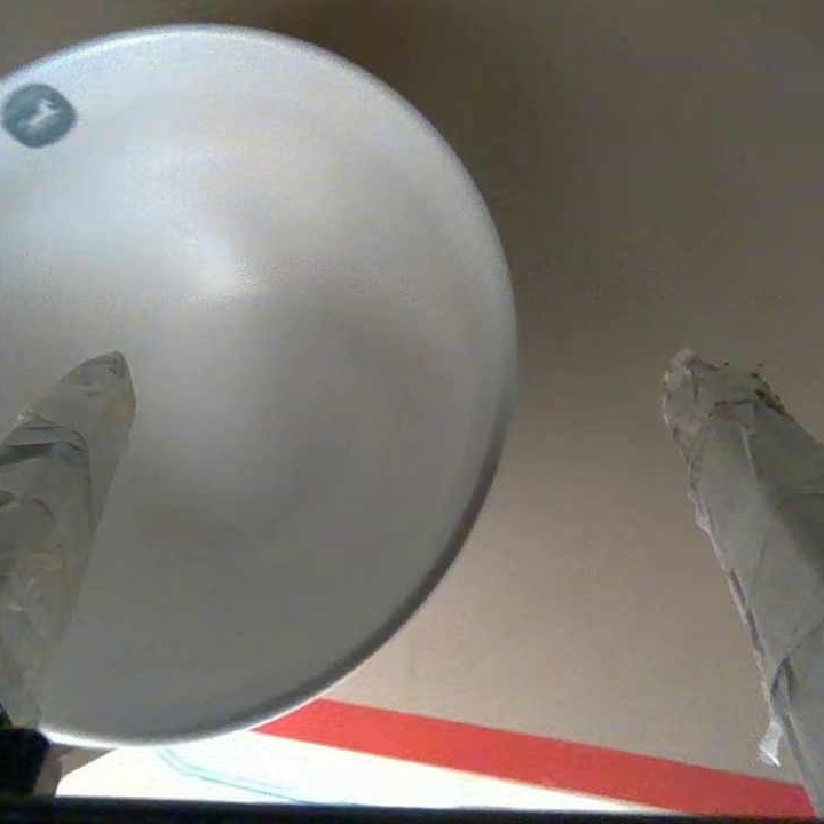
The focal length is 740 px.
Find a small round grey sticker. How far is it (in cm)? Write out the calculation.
Position in the image: (37, 118)
Edges: (14, 138), (59, 93)
Size in pixels = √((59 − 14)² + (138 − 93)²) = 64 px
Actual size ≈ 1.2 cm
Depth = focal length × actual size ÷ size in pixels = 740 × 1.2 ÷ 64 = 13.9 cm
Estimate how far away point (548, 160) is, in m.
0.193
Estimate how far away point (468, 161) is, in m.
0.195
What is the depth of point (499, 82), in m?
0.199
